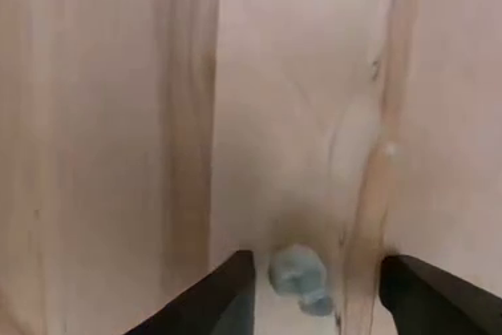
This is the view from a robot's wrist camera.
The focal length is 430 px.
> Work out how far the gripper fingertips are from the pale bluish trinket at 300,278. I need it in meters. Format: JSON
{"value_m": 0.013}
